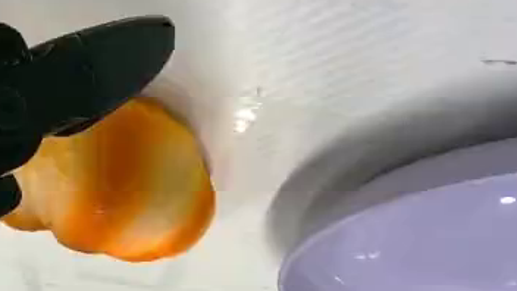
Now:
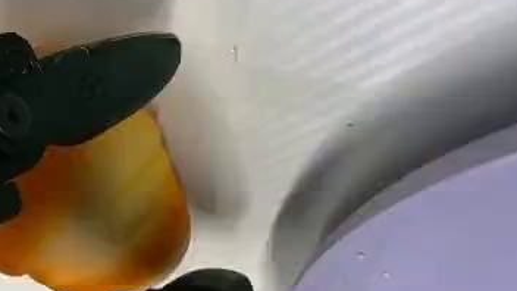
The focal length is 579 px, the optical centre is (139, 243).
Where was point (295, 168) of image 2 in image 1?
[295, 162]
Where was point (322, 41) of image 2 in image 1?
[322, 88]
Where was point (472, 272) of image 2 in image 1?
[420, 227]
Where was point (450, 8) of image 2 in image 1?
[414, 72]
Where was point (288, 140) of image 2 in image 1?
[291, 145]
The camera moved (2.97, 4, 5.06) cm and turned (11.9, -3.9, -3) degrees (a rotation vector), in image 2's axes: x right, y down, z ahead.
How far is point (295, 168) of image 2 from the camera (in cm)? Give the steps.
Same point in image 1: (295, 162)
Lens distortion: small
Corrected for the turn = (295, 162) rotated by (-11.9, 3.9, 3) degrees = (338, 292)
Shift in y = 292 - 168 = 124 px
Pixels from centre = 292 - 243 = 49 px
Depth = (focal length * move down - pixels from centre * move ahead) / shift = (579 * 4 - 49 * 5.06) / 124 = (2316 - 247.94) / 124 = 2068.06 / 124 = 16.7 cm
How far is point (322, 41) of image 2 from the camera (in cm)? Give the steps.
Same point in image 1: (322, 88)
Lens distortion: small
Corrected for the turn = (322, 88) rotated by (-11.9, 3.9, 3) degrees = (365, 220)
Shift in y = 220 - 41 = 179 px
Pixels from centre = 220 - 243 = -23 px
Depth = (focal length * move down - pixels from centre * move ahead) / shift = (579 * 4 - (-23) * 5.06) / 179 = (2316 - (-116.38)) / 179 = 2432.38 / 179 = 13.6 cm
